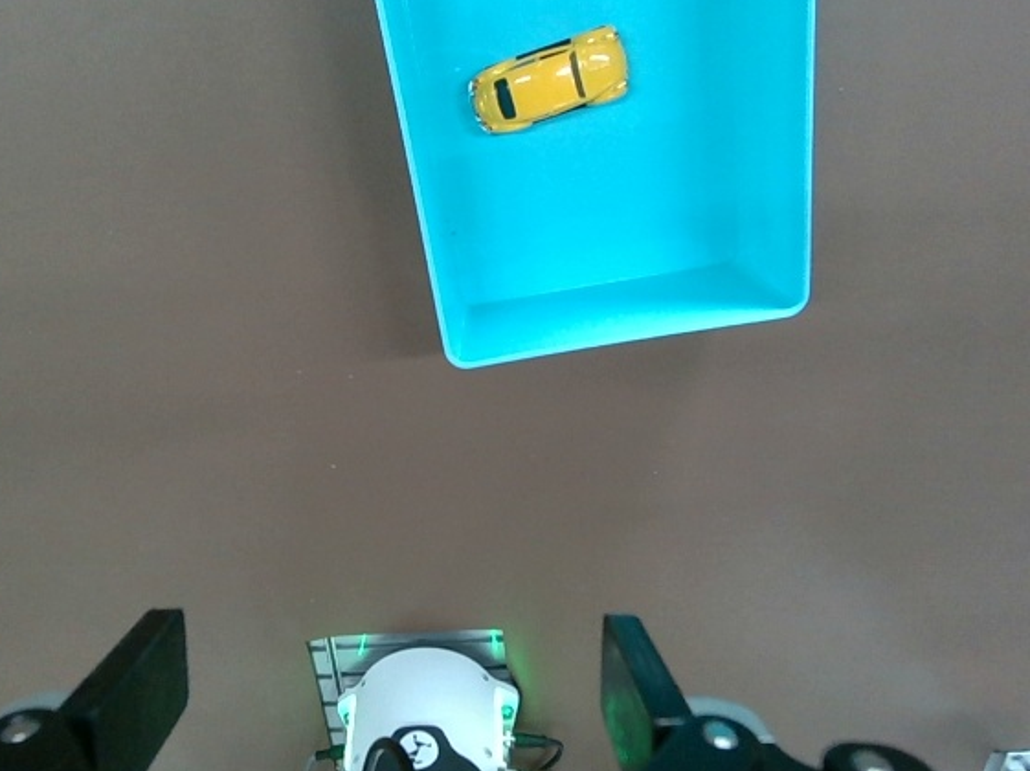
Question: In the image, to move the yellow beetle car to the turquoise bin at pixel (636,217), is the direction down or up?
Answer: down

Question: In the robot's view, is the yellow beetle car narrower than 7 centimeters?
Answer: yes

